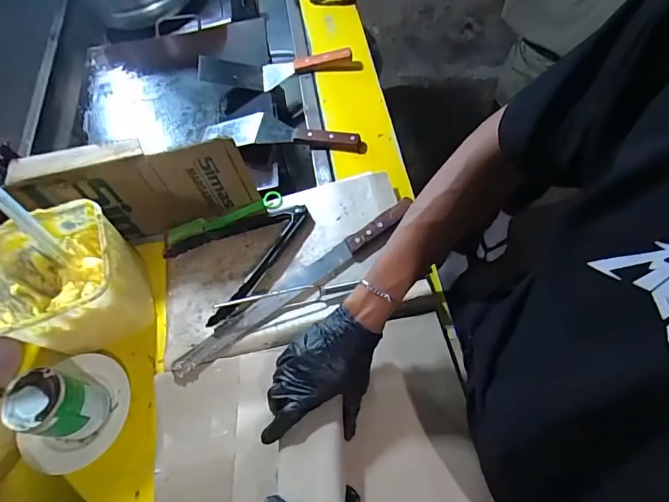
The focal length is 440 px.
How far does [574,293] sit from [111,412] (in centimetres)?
57.1

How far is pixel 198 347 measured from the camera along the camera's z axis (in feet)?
2.015

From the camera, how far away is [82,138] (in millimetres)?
935

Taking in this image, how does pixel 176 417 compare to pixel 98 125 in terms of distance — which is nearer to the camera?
pixel 176 417

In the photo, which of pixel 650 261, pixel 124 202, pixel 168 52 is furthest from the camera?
pixel 168 52

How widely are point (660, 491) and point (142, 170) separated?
63.9cm

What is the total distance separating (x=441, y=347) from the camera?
0.594m

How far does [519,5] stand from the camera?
3.154 ft

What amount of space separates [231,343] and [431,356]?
0.900 feet

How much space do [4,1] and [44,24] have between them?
84mm

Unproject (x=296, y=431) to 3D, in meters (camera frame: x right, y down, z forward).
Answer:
(-0.045, 0.212, 0.523)

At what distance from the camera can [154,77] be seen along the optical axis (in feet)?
3.179

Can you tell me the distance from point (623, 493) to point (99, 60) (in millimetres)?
1221

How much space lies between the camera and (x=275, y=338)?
620 millimetres

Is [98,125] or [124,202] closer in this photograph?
[124,202]

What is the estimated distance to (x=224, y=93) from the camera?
2.952ft

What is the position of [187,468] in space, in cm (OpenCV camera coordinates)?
(-18.4, 27.3, 56.0)

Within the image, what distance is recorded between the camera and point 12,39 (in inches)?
44.19

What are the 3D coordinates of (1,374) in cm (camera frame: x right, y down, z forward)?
(-47.0, 17.4, 63.5)

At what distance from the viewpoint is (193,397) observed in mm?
597

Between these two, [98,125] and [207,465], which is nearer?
[207,465]

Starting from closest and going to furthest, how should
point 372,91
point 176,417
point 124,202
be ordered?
point 176,417, point 124,202, point 372,91

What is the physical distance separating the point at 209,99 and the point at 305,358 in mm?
617
